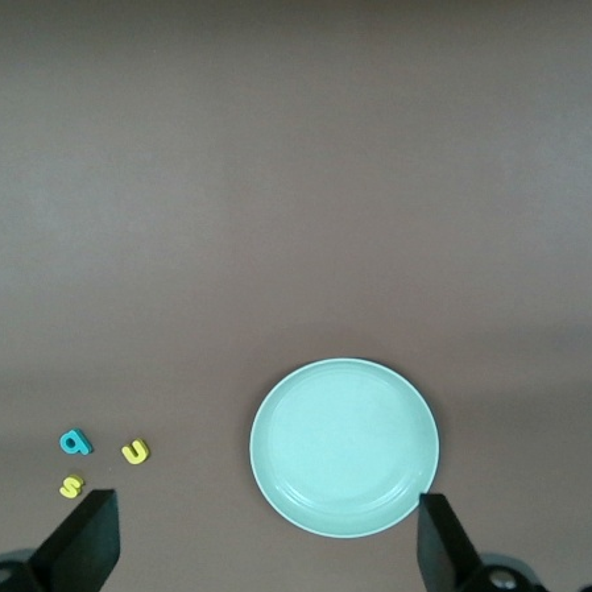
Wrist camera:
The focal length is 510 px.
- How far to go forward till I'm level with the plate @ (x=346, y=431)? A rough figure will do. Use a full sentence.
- Along the gripper's pointing direction, the plate @ (x=346, y=431) lies ahead of the fingertips by 38 centimetres.
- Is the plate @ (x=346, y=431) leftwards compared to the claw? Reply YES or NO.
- NO
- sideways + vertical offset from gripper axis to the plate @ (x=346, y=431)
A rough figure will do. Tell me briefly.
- It's 6 centimetres right and 11 centimetres down.
